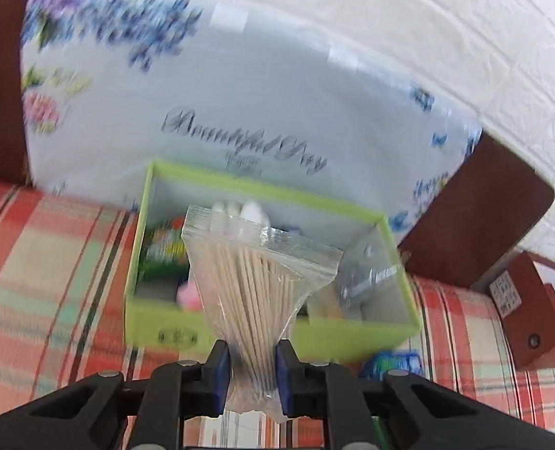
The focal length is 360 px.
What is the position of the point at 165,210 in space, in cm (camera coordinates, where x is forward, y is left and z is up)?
(38.2, 12.2, 1.7)

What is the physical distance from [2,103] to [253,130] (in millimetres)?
278

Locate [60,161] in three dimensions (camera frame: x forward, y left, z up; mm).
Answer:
(351, 242, 78)

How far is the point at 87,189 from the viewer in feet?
1.267

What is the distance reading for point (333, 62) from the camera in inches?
11.92

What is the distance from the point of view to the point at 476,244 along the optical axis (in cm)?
49.0

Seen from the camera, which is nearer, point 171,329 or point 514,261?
point 171,329

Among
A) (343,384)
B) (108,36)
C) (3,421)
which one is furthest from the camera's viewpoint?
(108,36)

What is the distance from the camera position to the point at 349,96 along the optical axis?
12.87 inches

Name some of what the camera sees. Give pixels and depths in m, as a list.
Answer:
- lime-green box (171, 321): 0.261 m

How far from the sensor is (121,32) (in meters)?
0.262

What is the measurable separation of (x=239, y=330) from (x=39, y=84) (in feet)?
1.032

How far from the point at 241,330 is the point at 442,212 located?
1.255ft

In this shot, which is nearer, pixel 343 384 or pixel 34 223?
pixel 343 384

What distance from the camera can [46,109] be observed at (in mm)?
300

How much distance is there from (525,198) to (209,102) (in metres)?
0.435

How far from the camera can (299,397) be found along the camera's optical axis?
9.2cm

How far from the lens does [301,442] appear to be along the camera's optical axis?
0.296 m
